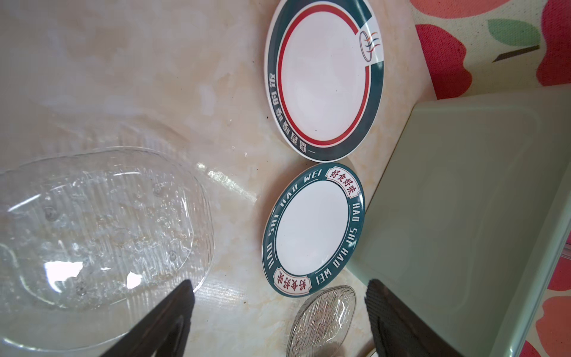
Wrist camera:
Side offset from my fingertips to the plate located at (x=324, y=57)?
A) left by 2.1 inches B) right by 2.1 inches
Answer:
B
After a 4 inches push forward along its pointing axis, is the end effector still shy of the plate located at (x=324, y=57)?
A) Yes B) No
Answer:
A
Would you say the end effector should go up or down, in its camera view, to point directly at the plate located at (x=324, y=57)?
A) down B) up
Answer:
B
